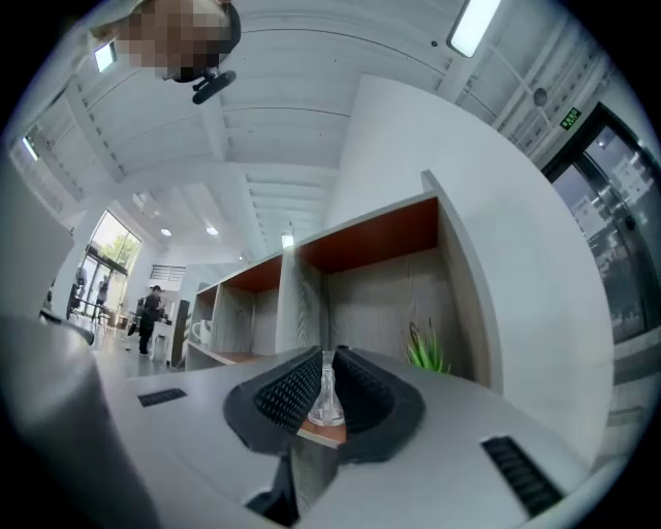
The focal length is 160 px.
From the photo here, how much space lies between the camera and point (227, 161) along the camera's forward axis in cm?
127.7

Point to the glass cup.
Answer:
[327, 398]

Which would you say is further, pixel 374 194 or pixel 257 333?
pixel 374 194

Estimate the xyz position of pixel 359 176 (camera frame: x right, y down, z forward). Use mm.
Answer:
(178, -565, 869)

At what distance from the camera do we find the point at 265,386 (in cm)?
6.3

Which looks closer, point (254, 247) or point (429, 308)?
point (429, 308)

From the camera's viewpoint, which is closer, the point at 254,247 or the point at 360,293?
the point at 360,293

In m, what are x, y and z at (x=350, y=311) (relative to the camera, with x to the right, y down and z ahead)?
(0.040, 0.088, 0.308)

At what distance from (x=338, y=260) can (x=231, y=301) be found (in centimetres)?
37.2

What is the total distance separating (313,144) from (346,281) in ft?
5.62

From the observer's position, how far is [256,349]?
0.43m

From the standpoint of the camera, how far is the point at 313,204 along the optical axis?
7.178ft

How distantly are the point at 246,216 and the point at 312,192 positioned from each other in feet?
3.31

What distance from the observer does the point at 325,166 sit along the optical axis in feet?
4.95

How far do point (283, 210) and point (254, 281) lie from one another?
7.067 feet

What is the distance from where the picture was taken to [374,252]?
0.27 meters

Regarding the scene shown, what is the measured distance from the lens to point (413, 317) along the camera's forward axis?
0.24 meters

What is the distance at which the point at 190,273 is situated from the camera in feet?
9.01
